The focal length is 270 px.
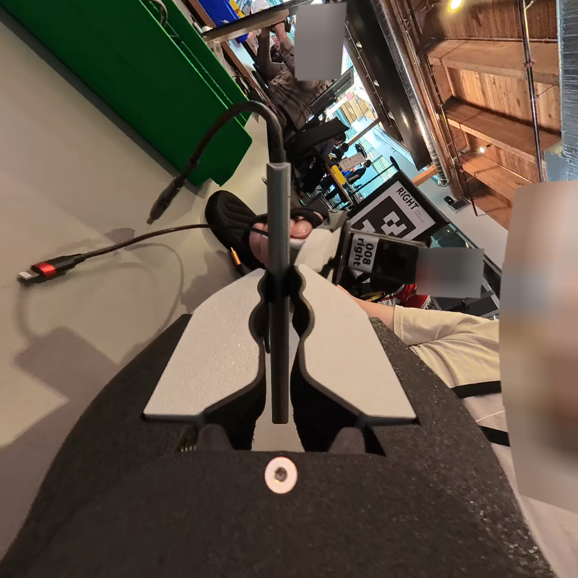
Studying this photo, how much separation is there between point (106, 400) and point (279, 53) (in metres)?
2.823

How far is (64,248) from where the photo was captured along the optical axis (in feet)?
0.562

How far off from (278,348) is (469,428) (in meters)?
0.087

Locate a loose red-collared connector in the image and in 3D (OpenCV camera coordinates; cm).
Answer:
(47,269), at (-13.7, -1.1, 14.8)

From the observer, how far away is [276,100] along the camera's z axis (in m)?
1.927

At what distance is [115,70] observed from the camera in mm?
271

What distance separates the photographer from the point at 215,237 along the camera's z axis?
34.0 centimetres

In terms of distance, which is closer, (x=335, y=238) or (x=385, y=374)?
(x=385, y=374)

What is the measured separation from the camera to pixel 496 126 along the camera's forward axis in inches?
180.01

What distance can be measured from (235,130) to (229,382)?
32.3 centimetres

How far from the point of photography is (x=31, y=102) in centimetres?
21.2

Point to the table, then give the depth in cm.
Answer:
(70, 177), 20.4 cm

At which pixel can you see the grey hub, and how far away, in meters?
(278, 217), 0.112 meters

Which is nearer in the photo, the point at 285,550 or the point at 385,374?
the point at 285,550

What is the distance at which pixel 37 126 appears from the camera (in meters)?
0.204

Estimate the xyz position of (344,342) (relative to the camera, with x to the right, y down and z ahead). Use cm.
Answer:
(1.7, 1.7, 8.5)

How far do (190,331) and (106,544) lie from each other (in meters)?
0.052

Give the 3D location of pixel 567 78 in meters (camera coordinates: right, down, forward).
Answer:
(2.190, -1.655, 2.140)

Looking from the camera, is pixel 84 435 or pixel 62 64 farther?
pixel 62 64

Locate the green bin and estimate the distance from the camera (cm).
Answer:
(119, 56), 26.3 cm

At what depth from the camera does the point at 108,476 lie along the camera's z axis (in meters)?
0.051
